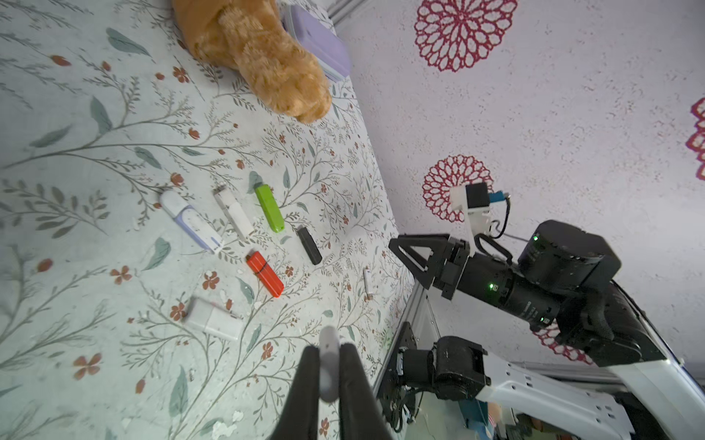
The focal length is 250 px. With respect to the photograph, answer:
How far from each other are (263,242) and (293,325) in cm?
10.6

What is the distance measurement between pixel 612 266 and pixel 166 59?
19.72 inches

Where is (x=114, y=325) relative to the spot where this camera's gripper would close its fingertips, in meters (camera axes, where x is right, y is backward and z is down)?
(-0.159, -0.082, 0.023)

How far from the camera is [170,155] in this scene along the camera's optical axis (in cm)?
23.8

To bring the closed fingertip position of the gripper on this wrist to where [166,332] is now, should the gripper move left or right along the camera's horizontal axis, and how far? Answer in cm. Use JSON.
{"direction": "left", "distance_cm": 13.8}

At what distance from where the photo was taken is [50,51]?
183mm

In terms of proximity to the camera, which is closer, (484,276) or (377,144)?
(484,276)

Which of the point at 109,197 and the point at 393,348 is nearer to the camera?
the point at 109,197

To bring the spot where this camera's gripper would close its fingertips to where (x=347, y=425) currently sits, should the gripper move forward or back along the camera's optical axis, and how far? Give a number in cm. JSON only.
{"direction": "back", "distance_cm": 3.8}

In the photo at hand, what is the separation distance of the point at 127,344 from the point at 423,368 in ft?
1.51

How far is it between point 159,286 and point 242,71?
20.7 centimetres

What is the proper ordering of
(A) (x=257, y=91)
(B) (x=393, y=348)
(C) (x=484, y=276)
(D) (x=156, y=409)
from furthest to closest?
(B) (x=393, y=348) → (C) (x=484, y=276) → (A) (x=257, y=91) → (D) (x=156, y=409)

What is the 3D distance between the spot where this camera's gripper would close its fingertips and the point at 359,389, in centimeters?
3.2

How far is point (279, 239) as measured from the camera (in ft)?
1.08

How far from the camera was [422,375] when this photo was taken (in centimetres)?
46.0

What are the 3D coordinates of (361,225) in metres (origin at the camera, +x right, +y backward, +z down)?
(0.054, -0.527, 0.015)

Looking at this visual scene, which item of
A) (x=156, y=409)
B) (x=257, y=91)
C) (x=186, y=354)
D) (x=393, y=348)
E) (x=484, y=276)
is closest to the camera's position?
(x=156, y=409)

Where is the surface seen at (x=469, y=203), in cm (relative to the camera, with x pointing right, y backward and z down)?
(17.7, -32.4, -1.8)

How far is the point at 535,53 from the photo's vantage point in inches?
21.37

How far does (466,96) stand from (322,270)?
556 millimetres

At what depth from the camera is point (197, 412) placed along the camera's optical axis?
20.8 centimetres

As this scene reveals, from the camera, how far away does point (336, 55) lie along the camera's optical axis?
0.52 meters

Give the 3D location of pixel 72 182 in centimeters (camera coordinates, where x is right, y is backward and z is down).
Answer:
(-18.9, -17.7, -2.4)

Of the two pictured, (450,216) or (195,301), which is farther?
(450,216)

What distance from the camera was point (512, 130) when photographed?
0.60 metres

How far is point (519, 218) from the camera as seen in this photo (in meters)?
0.64

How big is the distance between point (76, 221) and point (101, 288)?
0.05 metres
